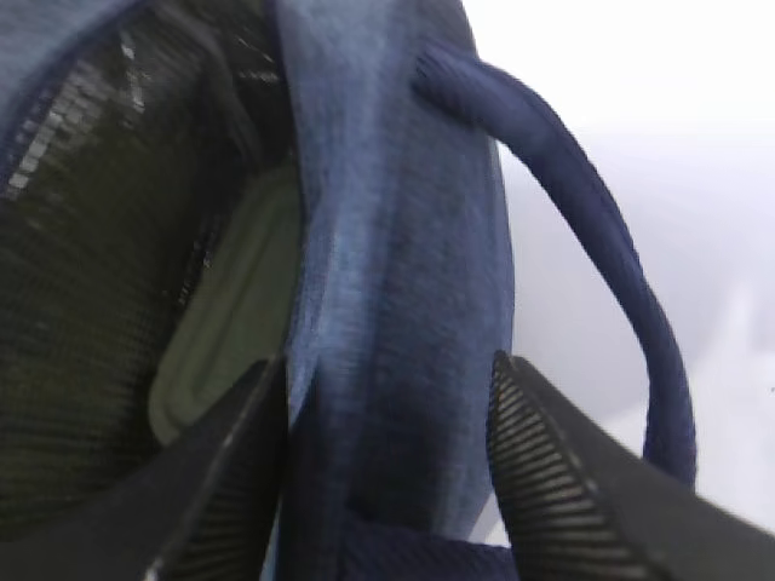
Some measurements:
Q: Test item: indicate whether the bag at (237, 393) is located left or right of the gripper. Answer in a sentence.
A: With respect to the fingers, the bag at (237, 393) is located on the left.
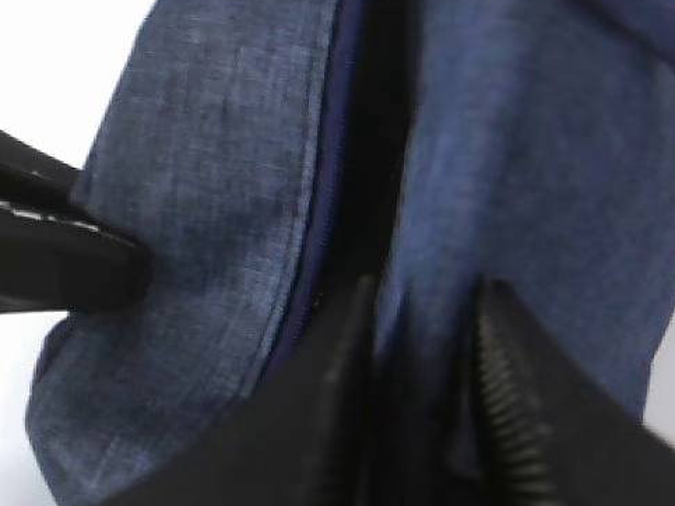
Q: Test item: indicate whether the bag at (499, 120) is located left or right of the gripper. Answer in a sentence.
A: With respect to the fingers, the bag at (499, 120) is located on the right.
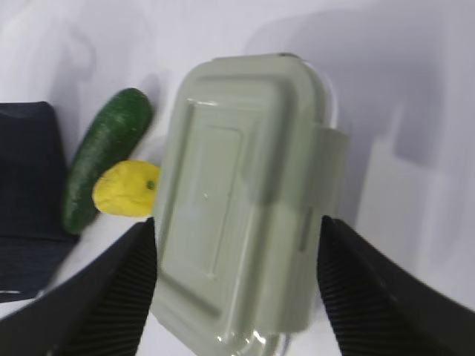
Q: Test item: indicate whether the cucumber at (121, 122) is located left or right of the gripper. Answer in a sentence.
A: With respect to the fingers, the cucumber at (121, 122) is located on the left.
